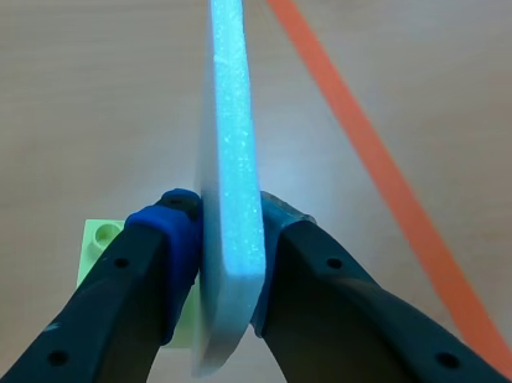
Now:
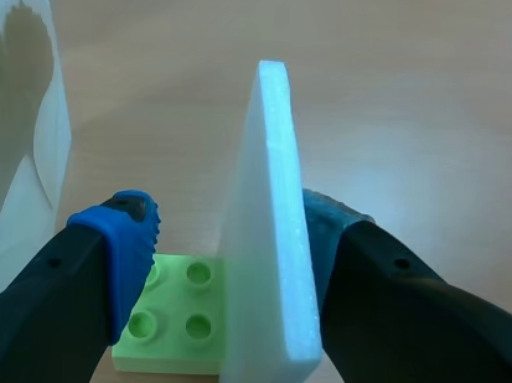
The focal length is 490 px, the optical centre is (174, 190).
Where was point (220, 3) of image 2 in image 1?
[0, 104]
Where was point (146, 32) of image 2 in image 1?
out of view
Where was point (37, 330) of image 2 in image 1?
on the gripper
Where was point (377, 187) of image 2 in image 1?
hidden
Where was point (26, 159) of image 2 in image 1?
out of view
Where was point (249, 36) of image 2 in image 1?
[29, 131]
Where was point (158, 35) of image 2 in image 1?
out of view
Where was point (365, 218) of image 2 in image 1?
on the gripper
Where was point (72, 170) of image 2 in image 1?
out of view
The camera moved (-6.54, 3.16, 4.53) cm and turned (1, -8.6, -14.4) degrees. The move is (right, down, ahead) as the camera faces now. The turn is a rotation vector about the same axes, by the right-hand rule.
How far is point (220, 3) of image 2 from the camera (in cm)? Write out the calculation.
Match in image 1: (0, 104)
Lens distortion: small
Without the rotation = (0, 104) rotated by (-1, 8.6, 14.4) degrees = (103, 86)
Disparity in x = 103 − 220 = -117 px
Pixels from centre = 103 − 174 = -71 px
Depth = (focal length × move right − pixels from centre × move ahead) ÷ disparity = (490 × (-6.54) − (-71) × 4.53) ÷ (-117) = (-3204.6 − (-321.63)) ÷ (-117) = -2882.97 ÷ (-117) = 24.6 cm
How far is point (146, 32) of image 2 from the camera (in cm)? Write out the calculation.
Match in image 1: out of view, so can't triangulate
Estimated depth ≈ 22.8 cm
